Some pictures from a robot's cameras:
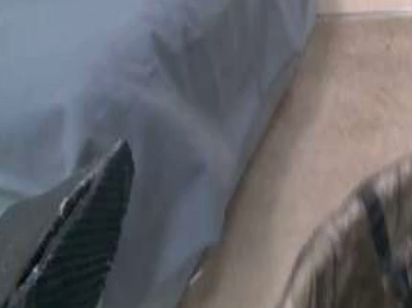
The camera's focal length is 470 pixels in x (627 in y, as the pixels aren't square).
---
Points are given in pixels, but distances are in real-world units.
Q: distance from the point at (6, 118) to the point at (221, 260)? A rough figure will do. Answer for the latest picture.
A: about 34 cm
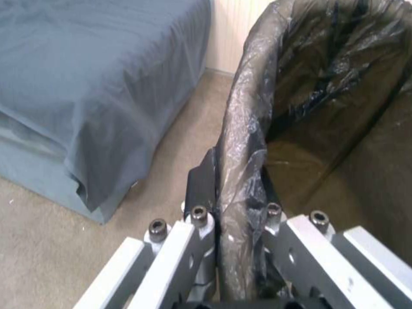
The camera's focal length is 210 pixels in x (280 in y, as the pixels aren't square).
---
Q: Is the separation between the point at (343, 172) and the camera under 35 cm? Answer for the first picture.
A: no
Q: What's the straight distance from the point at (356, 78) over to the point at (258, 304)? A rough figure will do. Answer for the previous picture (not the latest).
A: about 45 cm
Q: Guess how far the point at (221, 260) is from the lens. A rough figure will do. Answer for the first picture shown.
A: about 69 cm
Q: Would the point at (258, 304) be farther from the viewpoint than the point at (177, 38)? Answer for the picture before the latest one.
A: yes
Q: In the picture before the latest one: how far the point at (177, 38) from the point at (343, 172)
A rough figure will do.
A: about 35 cm
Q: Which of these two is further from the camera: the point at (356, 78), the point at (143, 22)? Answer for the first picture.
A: the point at (356, 78)
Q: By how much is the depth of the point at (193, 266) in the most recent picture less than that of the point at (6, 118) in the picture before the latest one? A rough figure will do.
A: 36 cm
